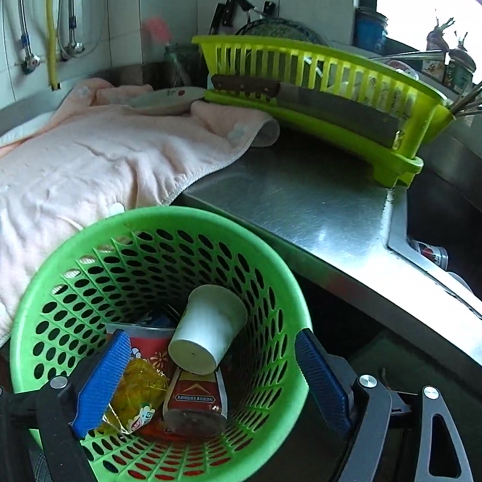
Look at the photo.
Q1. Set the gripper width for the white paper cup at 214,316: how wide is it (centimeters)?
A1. 5.8 centimeters.

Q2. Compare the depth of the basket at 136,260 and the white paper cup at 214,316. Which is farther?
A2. The basket.

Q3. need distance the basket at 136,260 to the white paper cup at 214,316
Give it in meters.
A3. 0.118 meters.

